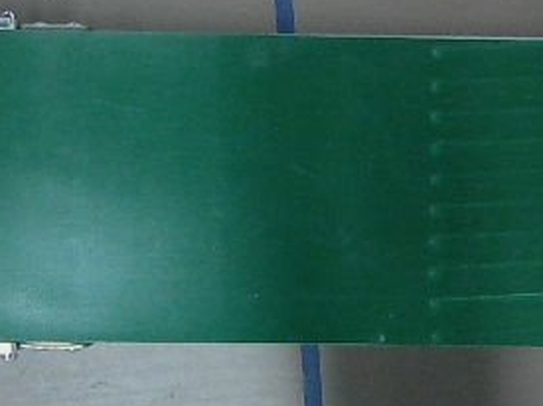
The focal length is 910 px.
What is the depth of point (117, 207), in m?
0.44
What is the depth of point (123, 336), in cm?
44.2
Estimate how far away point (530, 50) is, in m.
0.45
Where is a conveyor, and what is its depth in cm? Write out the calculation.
Position in the image: (239, 194)
Edges: (381, 344), (384, 38)
Span in pixels = sqrt((384 - 381)^2 + (344 - 38)^2) = 306 px
True span ≈ 14.9 cm
Depth = focal length * true span / span in pixels = 910 * 14.9 / 306 = 44.3 cm
